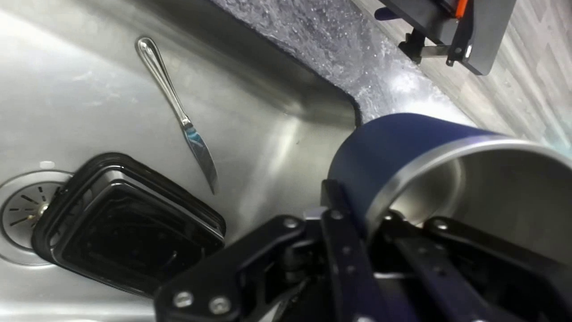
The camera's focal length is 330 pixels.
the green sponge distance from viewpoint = Not in view
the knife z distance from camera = 419 millimeters
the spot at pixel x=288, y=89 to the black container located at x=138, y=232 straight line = 268 millimeters
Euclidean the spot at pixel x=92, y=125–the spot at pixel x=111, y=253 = 150 millimeters
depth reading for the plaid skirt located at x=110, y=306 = Not visible
